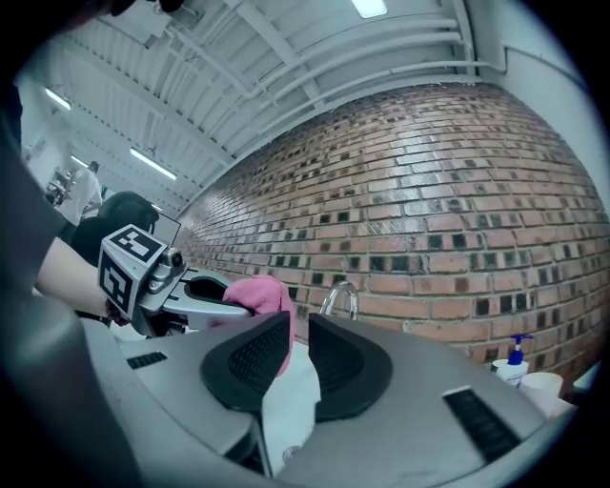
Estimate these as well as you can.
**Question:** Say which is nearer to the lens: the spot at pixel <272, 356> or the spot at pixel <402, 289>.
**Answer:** Looks like the spot at pixel <272, 356>.

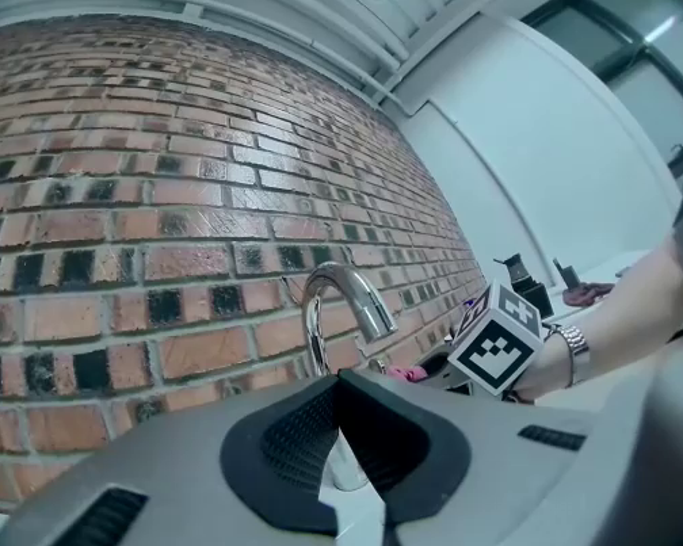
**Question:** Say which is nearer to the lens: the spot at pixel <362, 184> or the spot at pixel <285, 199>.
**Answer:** Looks like the spot at pixel <285, 199>.

